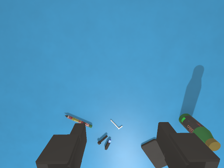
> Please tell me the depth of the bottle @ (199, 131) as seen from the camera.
About 33 cm from the camera.
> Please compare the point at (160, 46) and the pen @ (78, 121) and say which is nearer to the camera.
The point at (160, 46) is closer to the camera.
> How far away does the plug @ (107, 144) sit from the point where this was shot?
Approximately 45 cm.
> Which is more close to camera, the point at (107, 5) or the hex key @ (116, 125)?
The point at (107, 5) is the nearer one.
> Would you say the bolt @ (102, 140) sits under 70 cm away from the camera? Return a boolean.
True
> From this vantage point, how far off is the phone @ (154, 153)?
Estimated at 46 cm.
